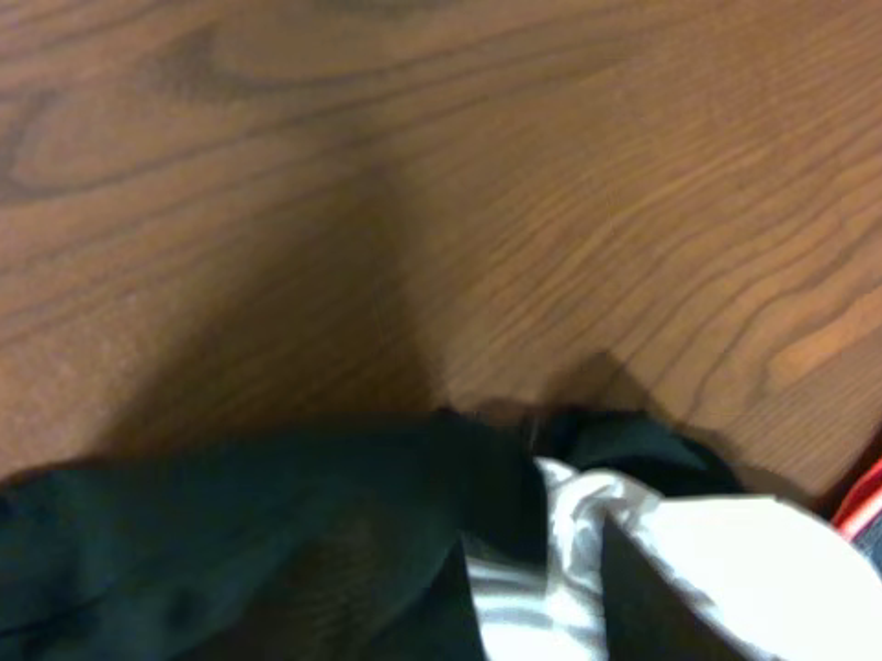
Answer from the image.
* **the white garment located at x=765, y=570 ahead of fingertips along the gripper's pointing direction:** 0.12 m.
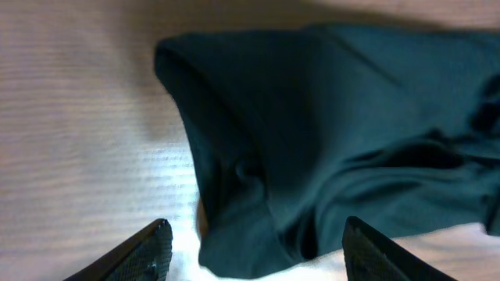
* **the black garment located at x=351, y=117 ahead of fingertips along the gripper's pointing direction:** 0.06 m.
